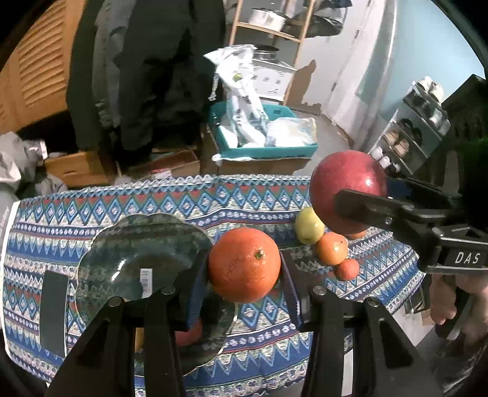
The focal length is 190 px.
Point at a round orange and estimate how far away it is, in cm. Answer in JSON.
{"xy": [244, 262], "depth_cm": 9.3}
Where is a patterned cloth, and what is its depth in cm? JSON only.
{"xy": [265, 355], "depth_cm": 20.1}
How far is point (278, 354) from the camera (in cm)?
20.6
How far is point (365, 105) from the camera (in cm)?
129.4
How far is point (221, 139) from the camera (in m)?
0.521
